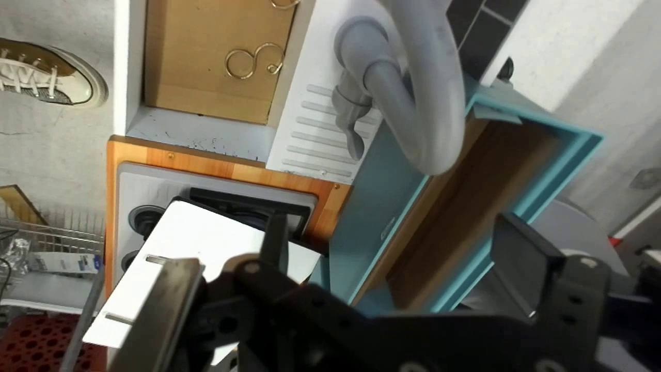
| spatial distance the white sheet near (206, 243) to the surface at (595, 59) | 125 centimeters |
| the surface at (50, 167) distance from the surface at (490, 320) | 130 centimeters |
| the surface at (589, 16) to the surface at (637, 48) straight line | 21 centimeters |
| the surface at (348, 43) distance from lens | 34 centimeters |
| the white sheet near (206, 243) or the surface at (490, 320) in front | the surface at (490, 320) |
